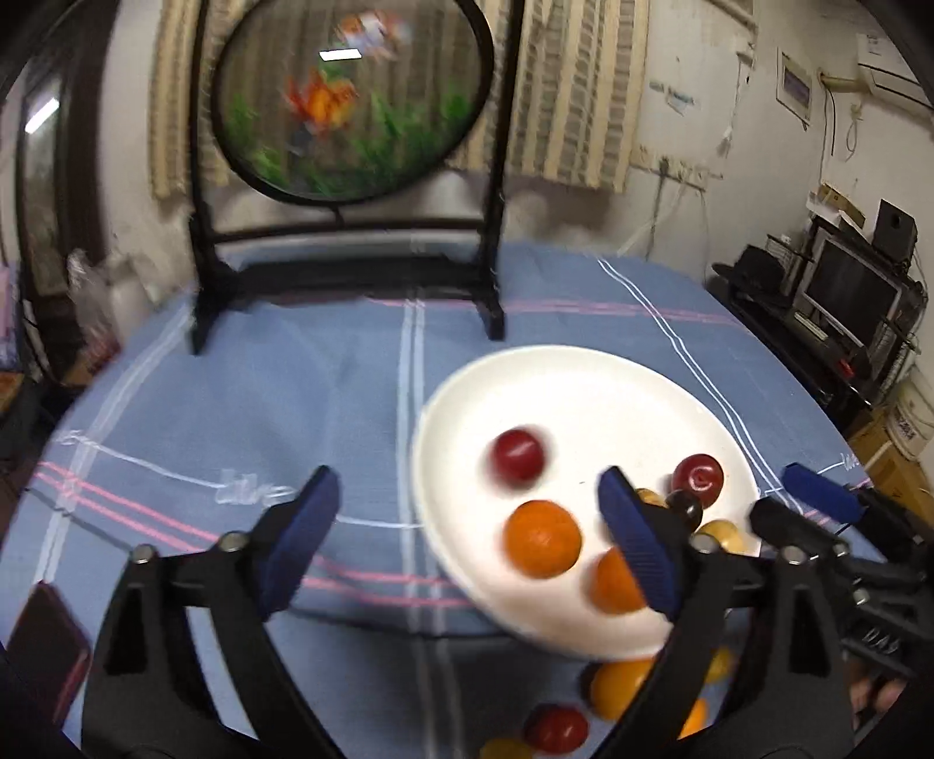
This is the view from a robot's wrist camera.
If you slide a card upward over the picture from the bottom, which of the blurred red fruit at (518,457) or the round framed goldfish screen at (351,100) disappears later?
the round framed goldfish screen
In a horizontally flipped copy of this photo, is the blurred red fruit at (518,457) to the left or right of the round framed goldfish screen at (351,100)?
left
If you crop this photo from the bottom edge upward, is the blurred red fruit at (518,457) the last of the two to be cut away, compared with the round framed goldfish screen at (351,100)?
no
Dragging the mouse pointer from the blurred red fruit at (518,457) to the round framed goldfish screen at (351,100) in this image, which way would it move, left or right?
left
